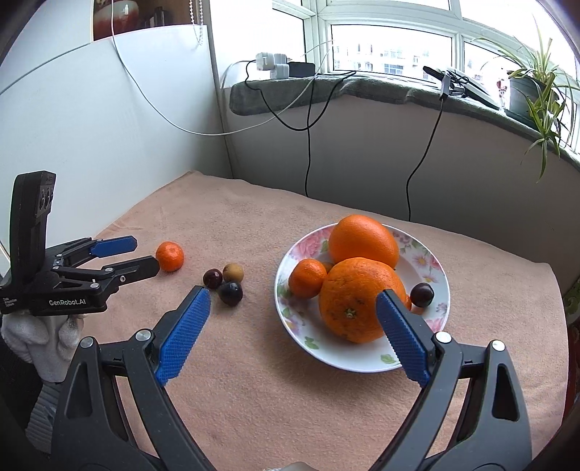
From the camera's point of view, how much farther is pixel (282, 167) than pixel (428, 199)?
14.4 centimeters
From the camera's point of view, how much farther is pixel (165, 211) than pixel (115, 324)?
19.1 centimeters
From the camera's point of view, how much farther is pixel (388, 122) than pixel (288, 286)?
14.0 centimeters
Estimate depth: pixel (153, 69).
31.6 centimeters
